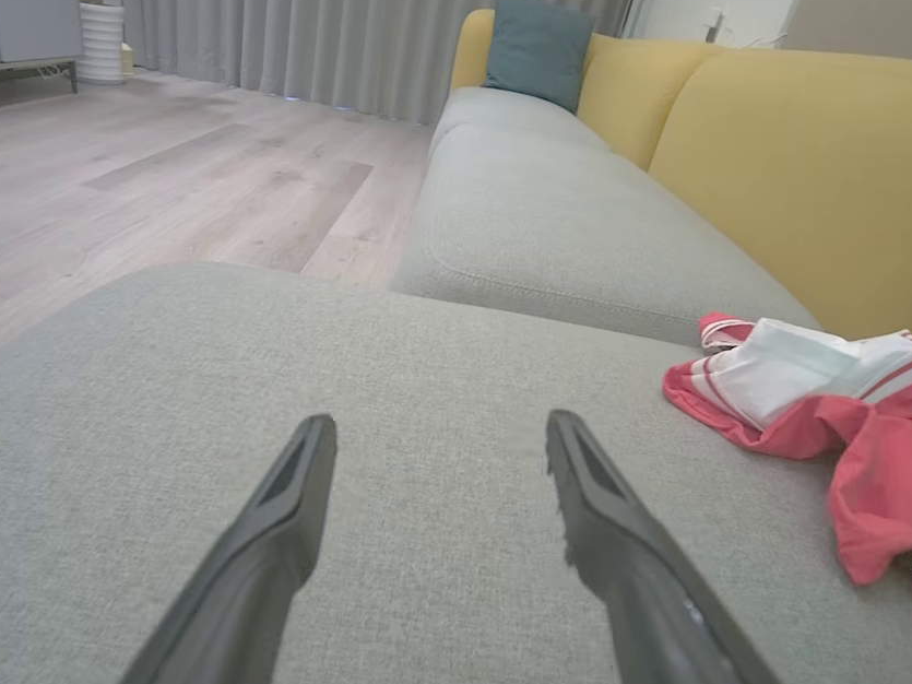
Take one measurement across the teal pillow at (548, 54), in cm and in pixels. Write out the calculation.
Real size: about 42.3 cm
Endpoints: (492, 43), (583, 61)
Size in pixels = sqrt((583 - 492)^2 + (61 - 43)^2) = 93 px
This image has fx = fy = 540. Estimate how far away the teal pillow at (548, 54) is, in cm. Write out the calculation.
Distance = focal length * real size / size in pixels = 540 * 42.3 / 93 = 245.6 cm
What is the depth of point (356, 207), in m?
1.789
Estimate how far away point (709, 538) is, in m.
0.258
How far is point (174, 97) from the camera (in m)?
2.744
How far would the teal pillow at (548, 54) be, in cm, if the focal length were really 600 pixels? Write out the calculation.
Distance = focal length * real size / size in pixels = 600 * 42.3 / 93 = 272.9 cm
